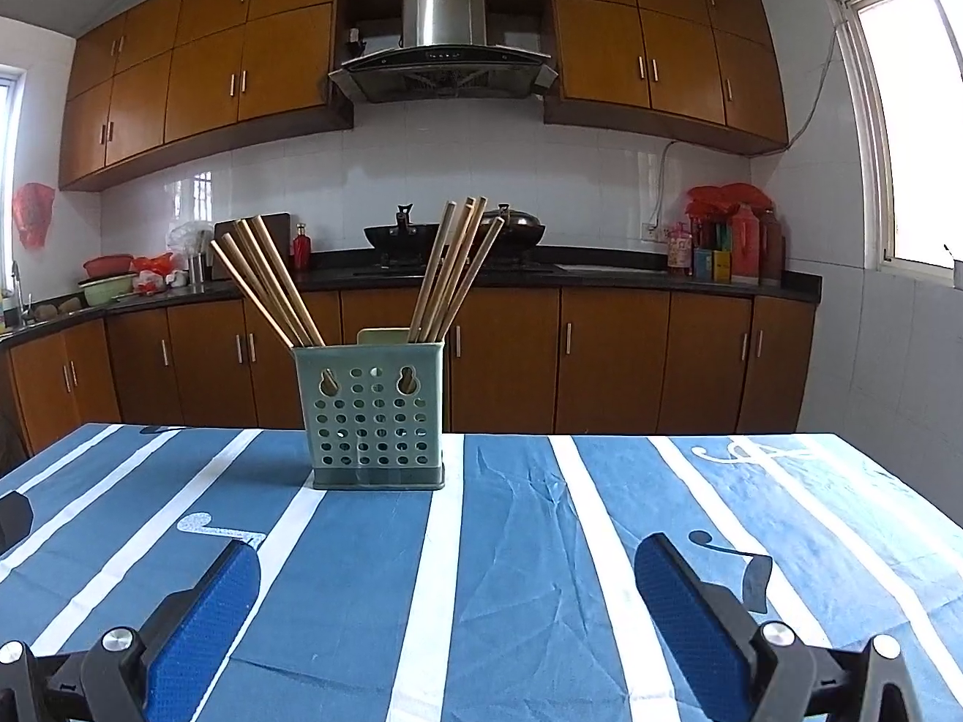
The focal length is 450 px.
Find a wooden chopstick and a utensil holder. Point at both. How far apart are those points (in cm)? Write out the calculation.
Wooden chopstick: pixel (431, 278), depth ≈ 33.2 cm
Utensil holder: pixel (369, 396), depth ≈ 38.8 cm
Difference in the image plane ≈ 10.3 cm
Depth difference = 38.8 − 33.2 = 5.6 cm
Total distance = √(difference in the image plane² + depth difference²) = √(10.3² + 5.6²) = 11.7 cm
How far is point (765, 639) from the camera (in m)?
0.060
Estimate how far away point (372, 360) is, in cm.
37.3
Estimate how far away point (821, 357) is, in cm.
137.5
